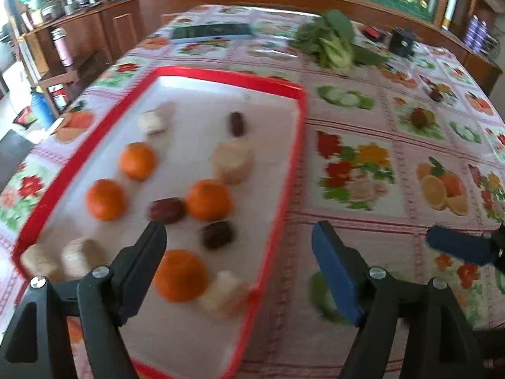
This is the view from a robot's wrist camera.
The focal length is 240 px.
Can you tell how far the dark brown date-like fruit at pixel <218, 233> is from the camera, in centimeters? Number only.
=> 16.3
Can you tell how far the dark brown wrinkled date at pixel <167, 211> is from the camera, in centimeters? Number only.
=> 17.1
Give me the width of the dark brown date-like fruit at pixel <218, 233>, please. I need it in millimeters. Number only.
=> 24
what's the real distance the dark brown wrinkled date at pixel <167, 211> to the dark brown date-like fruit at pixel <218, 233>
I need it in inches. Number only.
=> 1.7
